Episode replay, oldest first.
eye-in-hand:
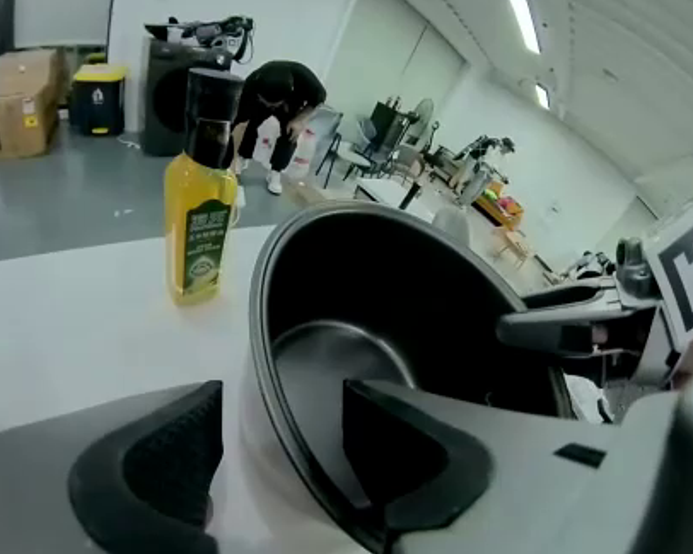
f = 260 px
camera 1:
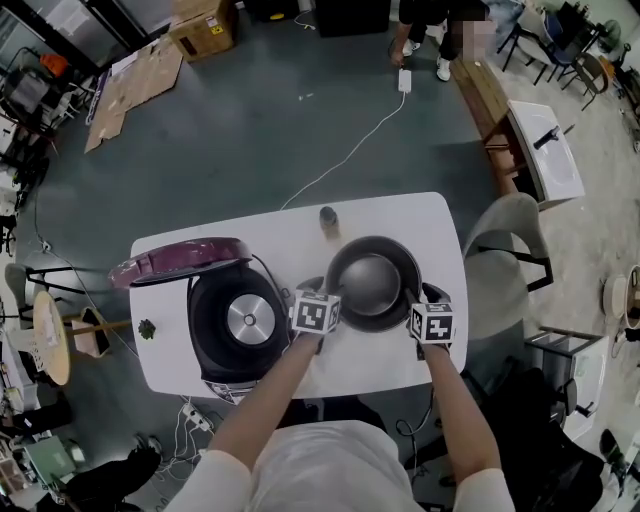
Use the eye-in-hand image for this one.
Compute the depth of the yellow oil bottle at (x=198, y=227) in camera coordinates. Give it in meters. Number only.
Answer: 0.16
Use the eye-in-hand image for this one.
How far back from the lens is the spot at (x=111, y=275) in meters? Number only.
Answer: 0.19
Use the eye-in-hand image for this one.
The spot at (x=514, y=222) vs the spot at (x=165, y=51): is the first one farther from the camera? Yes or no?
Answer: Yes.
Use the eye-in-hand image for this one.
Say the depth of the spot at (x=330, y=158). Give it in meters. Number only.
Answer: 2.91
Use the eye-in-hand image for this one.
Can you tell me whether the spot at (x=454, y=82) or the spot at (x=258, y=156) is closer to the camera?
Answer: spot at (x=258, y=156)
